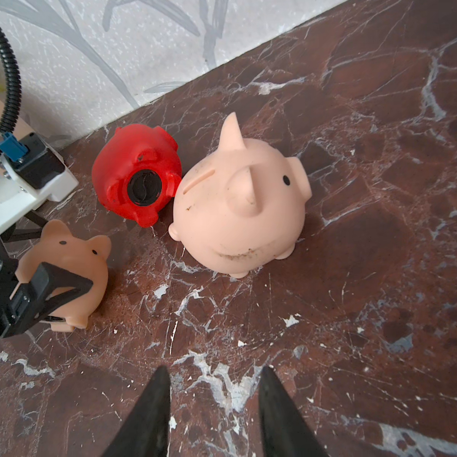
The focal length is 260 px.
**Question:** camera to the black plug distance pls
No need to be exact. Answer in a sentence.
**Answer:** The distance from the camera to the black plug comes out to 32 cm.

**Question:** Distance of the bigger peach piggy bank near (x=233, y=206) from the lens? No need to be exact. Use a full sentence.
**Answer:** The z-distance from the camera to the bigger peach piggy bank near (x=233, y=206) is 18 cm.

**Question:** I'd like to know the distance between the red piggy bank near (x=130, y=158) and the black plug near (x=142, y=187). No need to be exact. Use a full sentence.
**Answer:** Between the red piggy bank near (x=130, y=158) and the black plug, the distance is 4 cm.

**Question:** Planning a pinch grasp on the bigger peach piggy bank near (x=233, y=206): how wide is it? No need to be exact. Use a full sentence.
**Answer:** Side to side, the width of the bigger peach piggy bank near (x=233, y=206) is about 10 cm.

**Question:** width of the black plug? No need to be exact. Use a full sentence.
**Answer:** A grasp on the black plug requires a jaw opening of about 4 cm.

